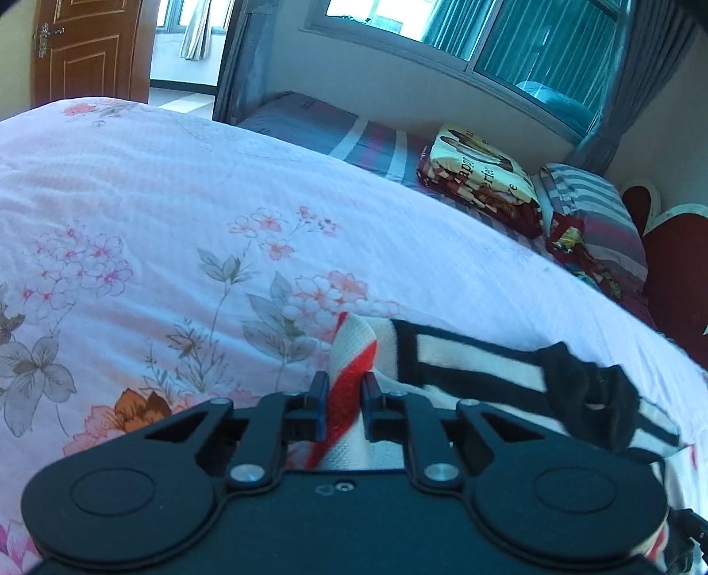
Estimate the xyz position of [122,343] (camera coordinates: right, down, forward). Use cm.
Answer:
(-11.3, 2.1, 14.0)

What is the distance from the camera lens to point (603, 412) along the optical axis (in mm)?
198

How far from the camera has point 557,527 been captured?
0.125 ft

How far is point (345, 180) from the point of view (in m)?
0.321

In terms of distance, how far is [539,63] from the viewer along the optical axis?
4.074ft

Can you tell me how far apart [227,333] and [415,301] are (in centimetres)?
12.9

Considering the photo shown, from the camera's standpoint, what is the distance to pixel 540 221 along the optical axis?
1011mm

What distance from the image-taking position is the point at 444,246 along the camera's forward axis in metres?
0.291

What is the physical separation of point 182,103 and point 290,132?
6.827 ft

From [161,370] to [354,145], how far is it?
1.173m

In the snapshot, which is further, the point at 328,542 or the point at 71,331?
the point at 71,331

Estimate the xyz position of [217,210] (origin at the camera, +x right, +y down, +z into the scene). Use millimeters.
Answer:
(-97, -68, 231)

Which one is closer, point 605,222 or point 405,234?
point 405,234

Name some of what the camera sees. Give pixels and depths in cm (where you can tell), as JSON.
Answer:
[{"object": "pale floral quilt", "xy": [177, 212], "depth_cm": 21.6}, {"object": "wooden door", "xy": [89, 49]}]

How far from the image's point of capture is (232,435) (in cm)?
8.5

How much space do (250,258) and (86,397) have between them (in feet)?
0.439

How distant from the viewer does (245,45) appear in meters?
1.175

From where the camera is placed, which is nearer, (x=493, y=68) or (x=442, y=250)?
(x=442, y=250)
